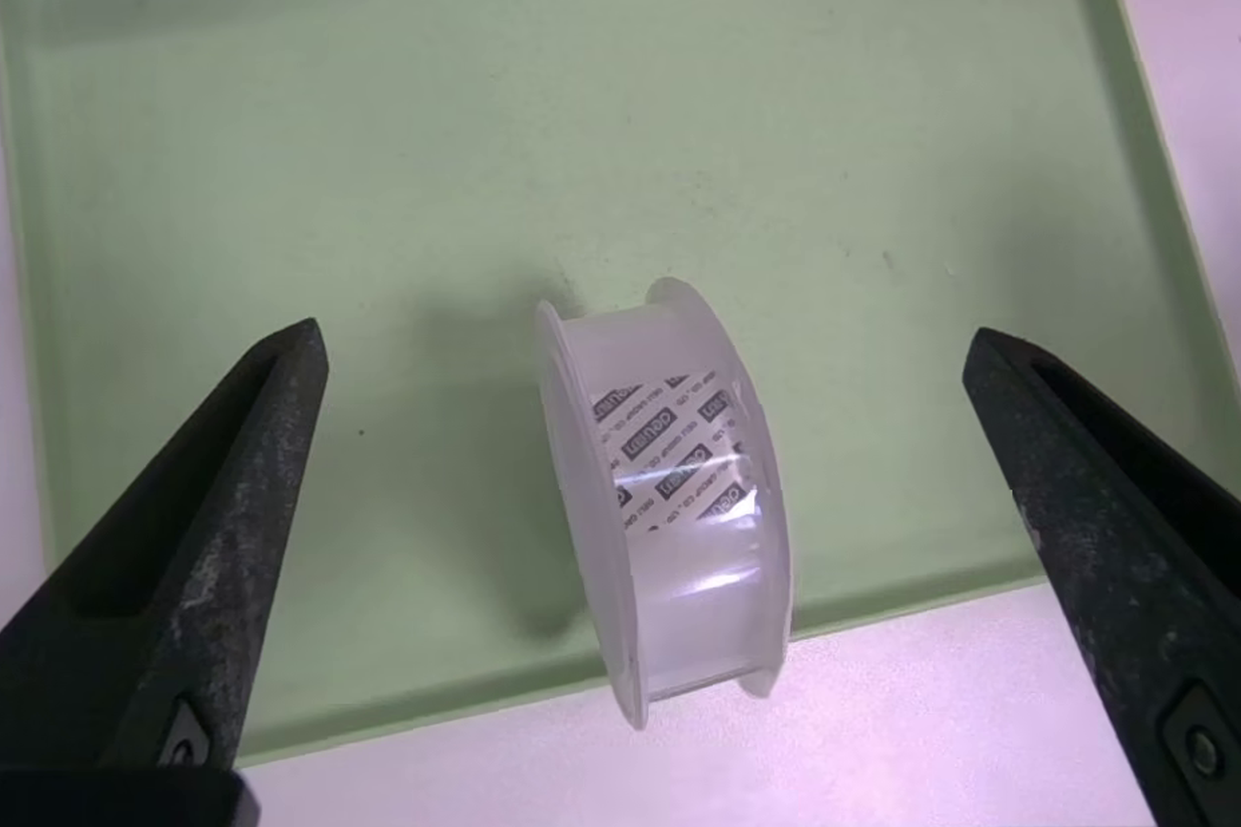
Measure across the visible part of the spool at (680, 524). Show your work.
Real span ≈ 8.4 cm
Edges: (627, 309), (719, 681)
Span in pixels = sqrt((719 - 627)^2 + (681 - 309)^2) = 383 px
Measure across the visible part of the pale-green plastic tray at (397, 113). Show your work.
Real span ≈ 39.2 cm
Edges: (31, 362), (1150, 109)
Span in pixels = sqrt((1150 - 31)^2 + (362 - 109)^2) = 1147 px
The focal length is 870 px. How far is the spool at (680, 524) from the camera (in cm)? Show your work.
Depth = focal length * real span / span in pixels = 870 * 8.4 / 383 = 19.1 cm
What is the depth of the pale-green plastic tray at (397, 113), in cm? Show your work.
Depth = focal length * real span / span in pixels = 870 * 39.2 / 1147 = 29.7 cm
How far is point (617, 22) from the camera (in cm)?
30.1
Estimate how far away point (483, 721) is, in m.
0.257
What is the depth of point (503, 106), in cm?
29.0
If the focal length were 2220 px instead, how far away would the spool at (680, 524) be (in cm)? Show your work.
Depth = focal length * real span / span in pixels = 2220 * 8.4 / 383 = 48.7 cm
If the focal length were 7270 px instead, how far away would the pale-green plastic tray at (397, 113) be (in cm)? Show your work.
Depth = focal length * real span / span in pixels = 7270 * 39.2 / 1147 = 248.5 cm
